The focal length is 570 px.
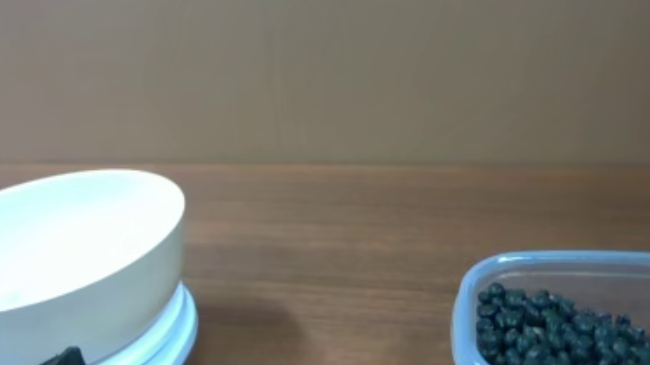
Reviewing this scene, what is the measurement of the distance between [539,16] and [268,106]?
304mm

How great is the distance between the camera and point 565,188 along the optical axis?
21.19 inches

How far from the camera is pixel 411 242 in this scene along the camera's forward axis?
48.0 centimetres

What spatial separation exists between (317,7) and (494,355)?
0.420 m

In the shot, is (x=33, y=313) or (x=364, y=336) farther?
(x=364, y=336)

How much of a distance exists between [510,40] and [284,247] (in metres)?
0.302

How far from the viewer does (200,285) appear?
45.7cm

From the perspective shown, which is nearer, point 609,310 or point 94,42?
point 609,310

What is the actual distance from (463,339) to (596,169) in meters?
0.383

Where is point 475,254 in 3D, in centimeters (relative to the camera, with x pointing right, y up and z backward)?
(12.3, -5.9, -45.3)

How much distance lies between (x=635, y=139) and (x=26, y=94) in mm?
708

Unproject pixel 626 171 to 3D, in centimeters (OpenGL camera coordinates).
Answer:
(31.0, 1.2, -55.8)

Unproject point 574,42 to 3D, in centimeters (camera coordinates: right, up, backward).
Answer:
(24.6, 13.8, -53.7)

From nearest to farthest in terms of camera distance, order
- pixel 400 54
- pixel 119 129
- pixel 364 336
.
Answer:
pixel 364 336
pixel 400 54
pixel 119 129

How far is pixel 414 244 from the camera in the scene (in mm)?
477

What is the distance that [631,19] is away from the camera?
516 mm

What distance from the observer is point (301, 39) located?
60.3 centimetres

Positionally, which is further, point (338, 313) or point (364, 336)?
point (338, 313)

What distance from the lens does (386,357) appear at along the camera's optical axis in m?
0.360

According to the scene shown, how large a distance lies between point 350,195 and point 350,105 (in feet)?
0.358

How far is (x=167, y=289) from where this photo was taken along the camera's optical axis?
34.3 centimetres

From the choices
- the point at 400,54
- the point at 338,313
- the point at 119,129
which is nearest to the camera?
the point at 338,313

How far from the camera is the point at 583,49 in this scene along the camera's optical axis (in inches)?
21.21
